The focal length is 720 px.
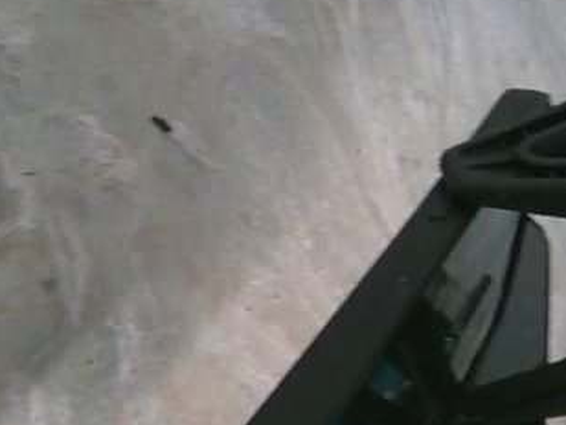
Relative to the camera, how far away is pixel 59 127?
8.52 inches

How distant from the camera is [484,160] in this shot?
0.140 meters

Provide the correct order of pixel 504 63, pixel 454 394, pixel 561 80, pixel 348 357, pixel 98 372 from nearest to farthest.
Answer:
pixel 348 357 < pixel 454 394 < pixel 98 372 < pixel 504 63 < pixel 561 80

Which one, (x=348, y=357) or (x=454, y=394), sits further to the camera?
(x=454, y=394)

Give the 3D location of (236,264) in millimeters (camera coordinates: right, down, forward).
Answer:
(-17, 19, 260)

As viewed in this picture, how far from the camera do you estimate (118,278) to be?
0.719 feet

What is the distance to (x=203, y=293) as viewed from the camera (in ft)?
0.800

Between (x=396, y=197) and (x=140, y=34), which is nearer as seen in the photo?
(x=140, y=34)

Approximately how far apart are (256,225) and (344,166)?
68mm

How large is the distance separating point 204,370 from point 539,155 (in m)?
0.135

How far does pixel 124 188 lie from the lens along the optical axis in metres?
0.229

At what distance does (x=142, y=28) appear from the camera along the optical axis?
0.252 meters

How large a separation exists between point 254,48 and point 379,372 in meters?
0.209

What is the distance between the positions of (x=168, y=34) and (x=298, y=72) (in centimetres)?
7.1

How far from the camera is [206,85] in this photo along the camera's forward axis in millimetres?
270

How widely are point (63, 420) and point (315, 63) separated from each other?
0.194 metres

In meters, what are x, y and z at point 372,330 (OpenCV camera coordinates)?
(0.013, 0.018, 0.108)

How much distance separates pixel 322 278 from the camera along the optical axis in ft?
0.965

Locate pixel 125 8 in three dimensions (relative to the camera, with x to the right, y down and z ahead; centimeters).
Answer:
(-5.4, -6.9, 24.8)

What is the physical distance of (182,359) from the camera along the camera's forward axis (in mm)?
231

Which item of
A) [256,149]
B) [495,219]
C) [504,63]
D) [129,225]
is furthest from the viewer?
[504,63]

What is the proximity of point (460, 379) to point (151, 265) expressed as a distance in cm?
10.2

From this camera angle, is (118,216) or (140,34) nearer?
(118,216)
